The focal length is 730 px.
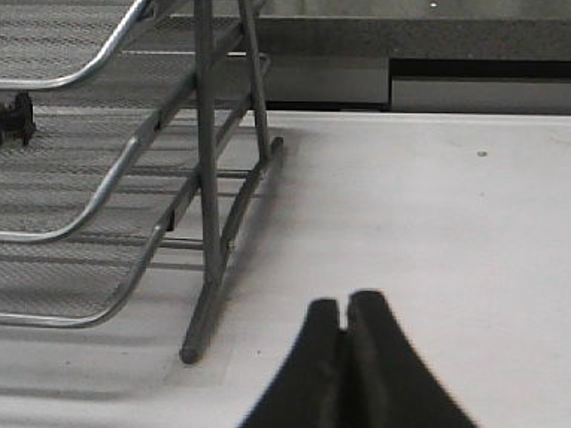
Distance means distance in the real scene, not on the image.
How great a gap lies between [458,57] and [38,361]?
0.43 m

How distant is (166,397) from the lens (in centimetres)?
38.8

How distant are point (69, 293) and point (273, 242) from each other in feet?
0.44

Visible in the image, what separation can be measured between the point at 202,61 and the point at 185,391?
0.580 feet

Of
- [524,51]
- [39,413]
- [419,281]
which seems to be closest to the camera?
[39,413]

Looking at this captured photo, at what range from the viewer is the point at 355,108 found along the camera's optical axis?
70.7 cm

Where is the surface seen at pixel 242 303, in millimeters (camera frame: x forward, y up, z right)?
(452, -53, -26)

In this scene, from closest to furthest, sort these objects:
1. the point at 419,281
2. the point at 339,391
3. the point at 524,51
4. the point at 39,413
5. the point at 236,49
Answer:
the point at 339,391 → the point at 39,413 → the point at 419,281 → the point at 236,49 → the point at 524,51

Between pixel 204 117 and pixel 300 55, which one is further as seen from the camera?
pixel 300 55

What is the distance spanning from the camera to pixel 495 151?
616 mm

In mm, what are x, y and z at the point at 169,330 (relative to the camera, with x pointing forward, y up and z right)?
(434, -66, -66)

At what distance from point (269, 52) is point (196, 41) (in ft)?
0.92

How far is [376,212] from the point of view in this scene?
54.0 cm

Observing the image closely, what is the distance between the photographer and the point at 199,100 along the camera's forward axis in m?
0.42

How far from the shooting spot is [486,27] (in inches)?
24.92

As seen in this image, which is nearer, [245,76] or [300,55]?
[245,76]

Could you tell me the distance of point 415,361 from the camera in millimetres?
89

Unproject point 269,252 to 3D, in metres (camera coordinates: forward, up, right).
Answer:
(0.500, -0.026, -0.011)

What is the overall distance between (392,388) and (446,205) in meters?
0.47

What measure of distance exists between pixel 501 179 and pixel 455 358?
0.716ft

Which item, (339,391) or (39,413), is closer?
(339,391)

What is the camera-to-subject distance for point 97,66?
1.072 feet

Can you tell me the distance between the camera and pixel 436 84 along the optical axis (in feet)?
2.26
